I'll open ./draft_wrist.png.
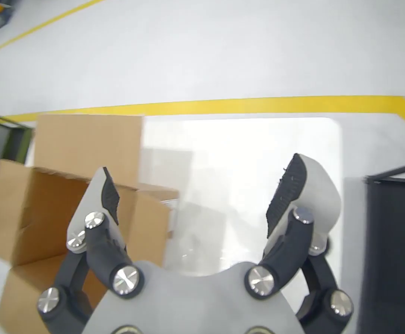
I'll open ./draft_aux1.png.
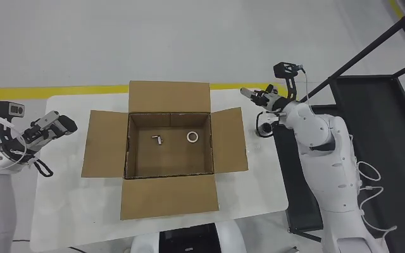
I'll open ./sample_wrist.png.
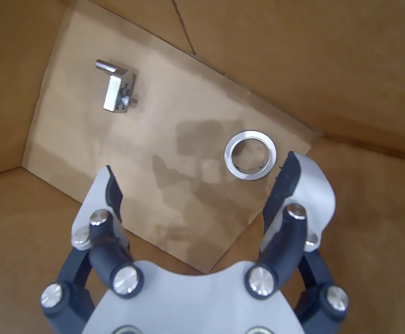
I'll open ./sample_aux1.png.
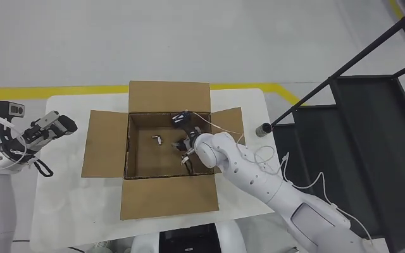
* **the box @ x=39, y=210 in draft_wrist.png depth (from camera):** 41 cm
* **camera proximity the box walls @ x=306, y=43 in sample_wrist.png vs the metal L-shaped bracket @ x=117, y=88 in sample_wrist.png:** the box walls
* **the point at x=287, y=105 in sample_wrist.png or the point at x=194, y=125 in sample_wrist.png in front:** the point at x=287, y=105 in sample_wrist.png
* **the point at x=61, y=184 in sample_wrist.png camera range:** 22 cm
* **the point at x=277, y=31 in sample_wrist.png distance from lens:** 6 cm
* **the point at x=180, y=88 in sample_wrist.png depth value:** 17 cm
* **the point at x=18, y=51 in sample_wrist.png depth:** 14 cm
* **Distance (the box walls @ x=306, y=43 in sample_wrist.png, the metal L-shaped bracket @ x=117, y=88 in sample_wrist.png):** 16 cm
